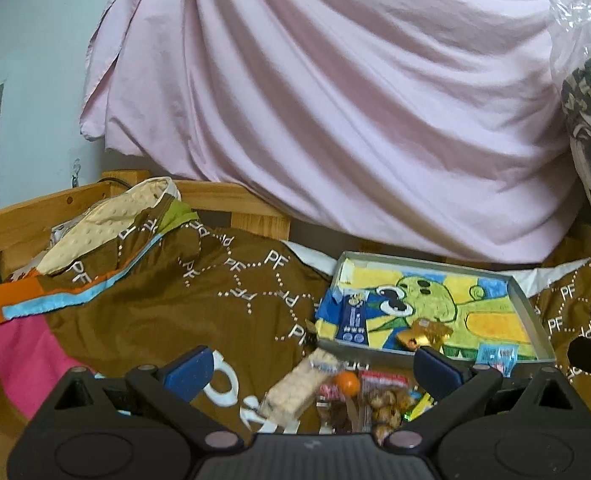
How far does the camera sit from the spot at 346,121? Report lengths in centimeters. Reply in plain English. The spot at 346,121 sits 54.2 cm from the camera.
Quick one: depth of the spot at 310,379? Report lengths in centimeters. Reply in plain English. The spot at 310,379 is at a depth of 31.0 cm.
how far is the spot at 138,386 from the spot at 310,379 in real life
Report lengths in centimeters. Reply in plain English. The 3D distance between the spot at 310,379 and the spot at 138,386 comes to 26.5 cm.
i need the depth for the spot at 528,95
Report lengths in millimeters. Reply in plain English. The camera is separated from the spot at 528,95 by 525 mm.
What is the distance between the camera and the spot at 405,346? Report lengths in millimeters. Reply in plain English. Measured from the camera, the spot at 405,346 is 398 mm away.
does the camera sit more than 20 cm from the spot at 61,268 Yes
